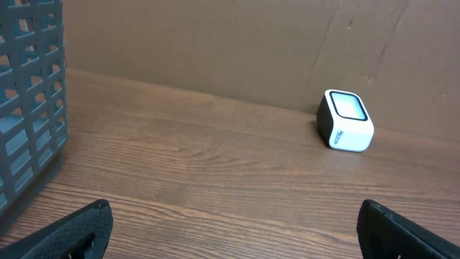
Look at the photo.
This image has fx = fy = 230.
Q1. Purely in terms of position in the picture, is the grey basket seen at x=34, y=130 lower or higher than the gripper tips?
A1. higher

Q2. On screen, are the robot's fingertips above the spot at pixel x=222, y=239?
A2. yes

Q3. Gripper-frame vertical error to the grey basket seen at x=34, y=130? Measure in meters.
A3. 0.030 meters down

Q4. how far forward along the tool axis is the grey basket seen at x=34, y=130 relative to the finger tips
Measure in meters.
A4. 0.138 meters

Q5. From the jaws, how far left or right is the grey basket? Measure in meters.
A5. 0.198 meters to the left

